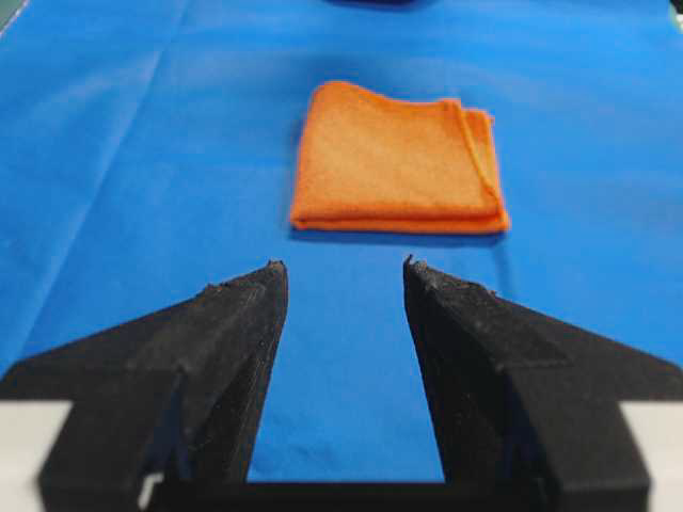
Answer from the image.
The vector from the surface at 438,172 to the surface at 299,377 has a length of 18.9 centimeters.
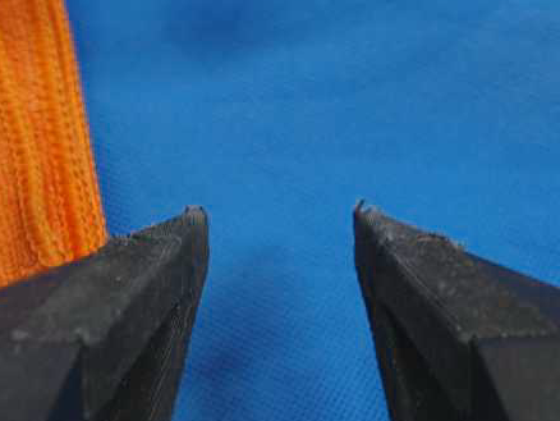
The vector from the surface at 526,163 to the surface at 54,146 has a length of 10.7 centimeters.
